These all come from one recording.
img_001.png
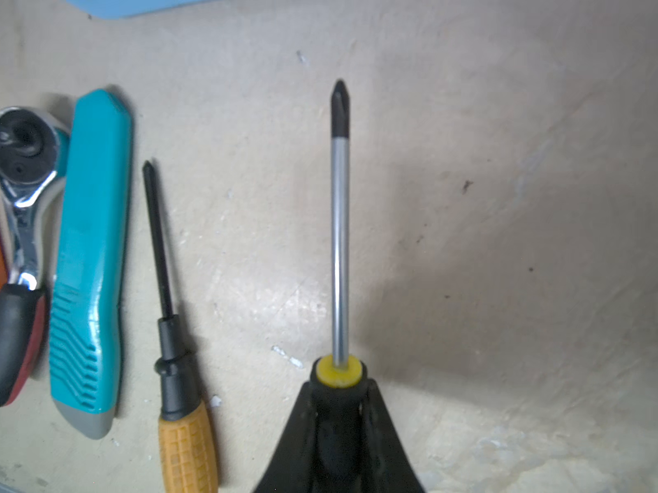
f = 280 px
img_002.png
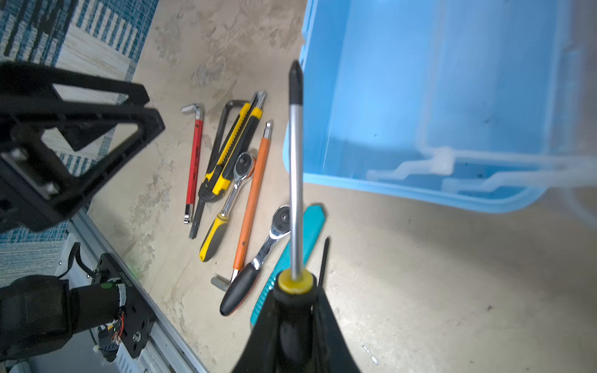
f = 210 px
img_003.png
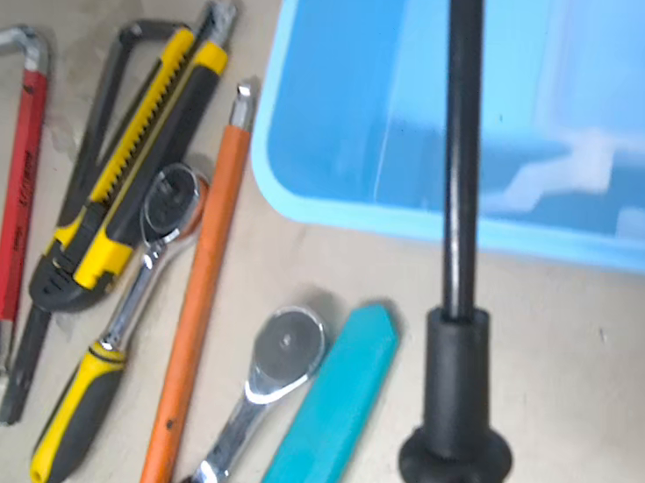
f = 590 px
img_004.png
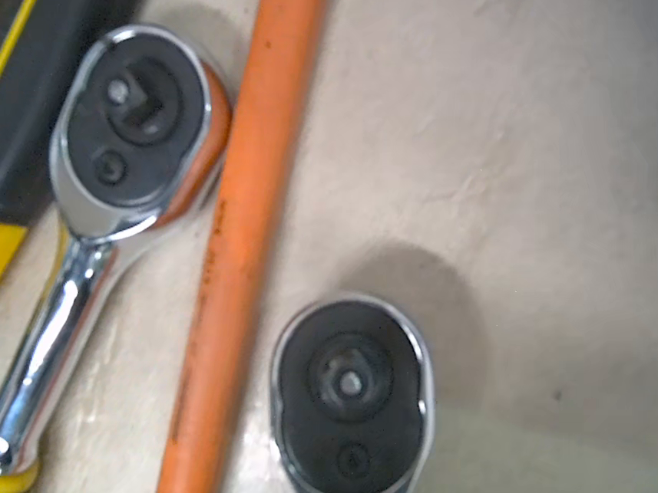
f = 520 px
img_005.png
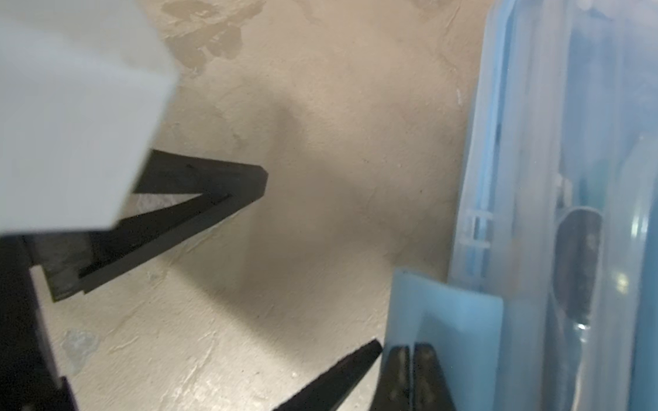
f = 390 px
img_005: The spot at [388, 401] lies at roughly 8.0 cm from the camera.
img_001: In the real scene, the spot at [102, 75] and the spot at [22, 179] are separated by 5.4 cm, point to point.
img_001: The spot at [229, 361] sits 13.6 cm from the camera.
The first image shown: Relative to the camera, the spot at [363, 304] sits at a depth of 11.6 cm.
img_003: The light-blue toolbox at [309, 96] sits 21.2 cm from the camera.
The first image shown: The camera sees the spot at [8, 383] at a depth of 15.1 cm.
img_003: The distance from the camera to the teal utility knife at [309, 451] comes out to 23.4 cm.
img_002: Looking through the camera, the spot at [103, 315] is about 32.7 cm away.
